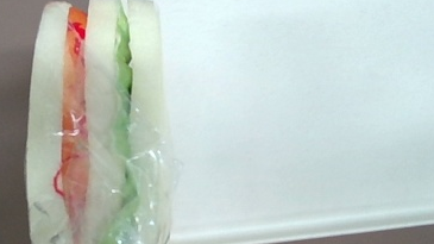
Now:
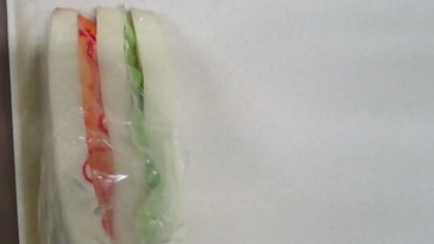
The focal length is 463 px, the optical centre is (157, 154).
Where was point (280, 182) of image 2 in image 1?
[298, 75]
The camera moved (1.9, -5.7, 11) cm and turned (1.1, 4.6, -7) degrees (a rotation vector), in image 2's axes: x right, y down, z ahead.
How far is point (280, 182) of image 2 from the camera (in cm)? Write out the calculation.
In image 1: (298, 75)
Lens distortion: small
Without the rotation = (298, 75) rotated by (-1.1, -4.6, 7) degrees = (266, 101)
Disparity in y = 101 - 182 = -81 px
Pixels from centre = 101 - 154 = -53 px
Depth = (focal length * move down - pixels from centre * move ahead) / disparity = (463 * (-5.7) - (-53) * 11) / (-81) = (-2639.1 - (-583)) / (-81) = -2056.1 / (-81) = 25.4 cm
